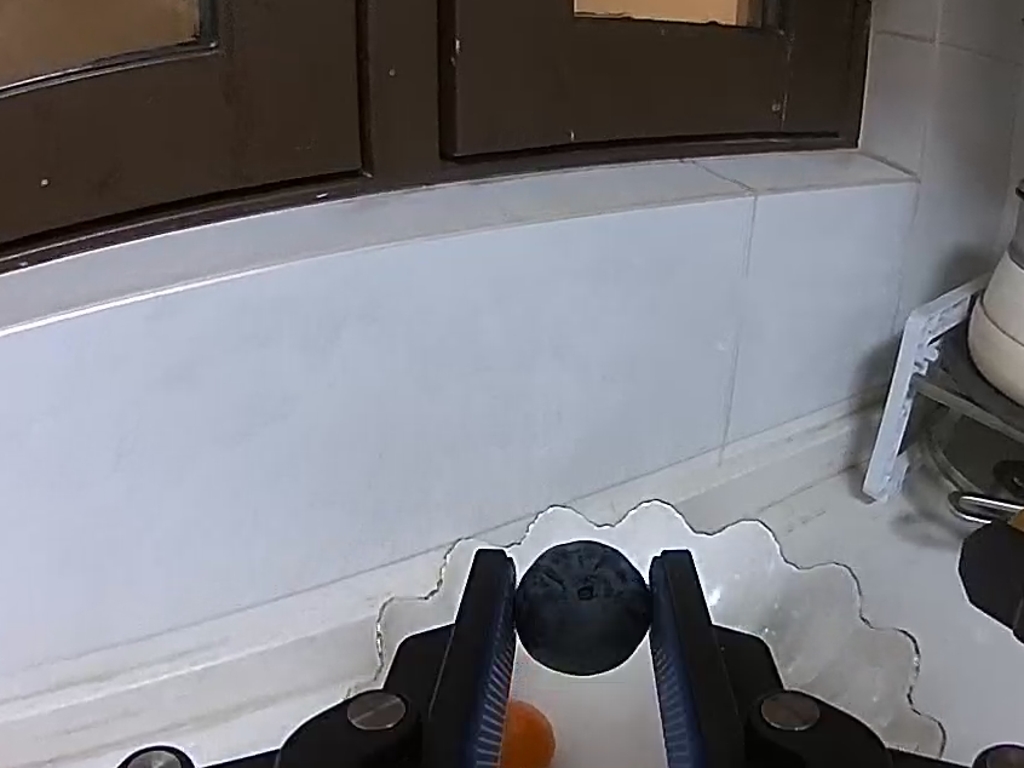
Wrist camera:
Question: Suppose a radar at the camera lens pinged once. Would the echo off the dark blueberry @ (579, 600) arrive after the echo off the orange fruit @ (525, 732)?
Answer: no

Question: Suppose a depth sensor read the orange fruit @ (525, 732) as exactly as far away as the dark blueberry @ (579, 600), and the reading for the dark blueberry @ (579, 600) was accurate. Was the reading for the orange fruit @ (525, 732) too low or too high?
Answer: too low

